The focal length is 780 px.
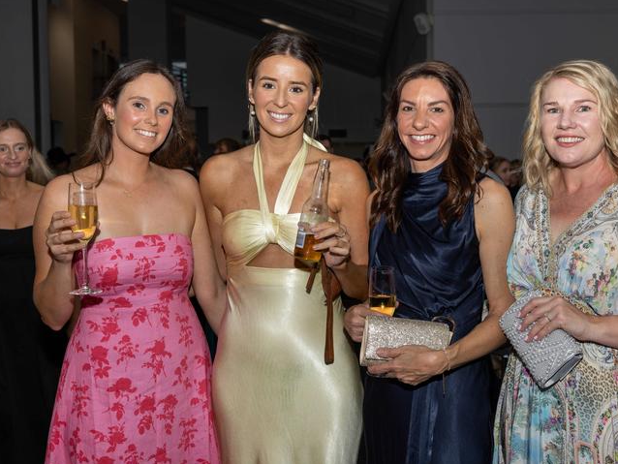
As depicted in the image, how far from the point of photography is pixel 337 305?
3.02 meters

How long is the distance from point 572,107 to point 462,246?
0.58 metres

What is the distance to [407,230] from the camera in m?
2.73

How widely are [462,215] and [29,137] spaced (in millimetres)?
3452

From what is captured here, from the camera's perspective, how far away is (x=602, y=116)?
2517 millimetres

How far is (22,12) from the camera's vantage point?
1138 centimetres

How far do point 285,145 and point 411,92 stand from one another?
0.59 m

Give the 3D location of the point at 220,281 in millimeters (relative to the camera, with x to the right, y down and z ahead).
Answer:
(-364, 203, 3208)

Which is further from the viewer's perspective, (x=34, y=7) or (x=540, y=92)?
(x=34, y=7)

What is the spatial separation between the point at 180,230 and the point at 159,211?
11cm

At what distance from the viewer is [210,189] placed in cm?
313

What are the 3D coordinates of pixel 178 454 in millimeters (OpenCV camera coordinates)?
(-488, 835, 2927)

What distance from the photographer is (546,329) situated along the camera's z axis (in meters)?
2.37

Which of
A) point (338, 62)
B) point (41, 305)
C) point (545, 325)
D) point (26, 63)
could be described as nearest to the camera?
point (545, 325)

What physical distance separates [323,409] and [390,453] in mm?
318

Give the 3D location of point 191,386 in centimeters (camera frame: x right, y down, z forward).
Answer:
(-45, 59, 298)

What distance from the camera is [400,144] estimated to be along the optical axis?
293 centimetres

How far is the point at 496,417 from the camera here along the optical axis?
2.76 metres

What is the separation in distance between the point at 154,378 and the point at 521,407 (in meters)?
1.30

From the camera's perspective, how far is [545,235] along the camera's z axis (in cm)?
259

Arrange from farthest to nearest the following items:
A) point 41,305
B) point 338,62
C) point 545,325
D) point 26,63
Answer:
point 338,62 > point 26,63 > point 41,305 > point 545,325

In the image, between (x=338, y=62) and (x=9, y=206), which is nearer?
(x=9, y=206)

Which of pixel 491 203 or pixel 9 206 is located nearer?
pixel 491 203
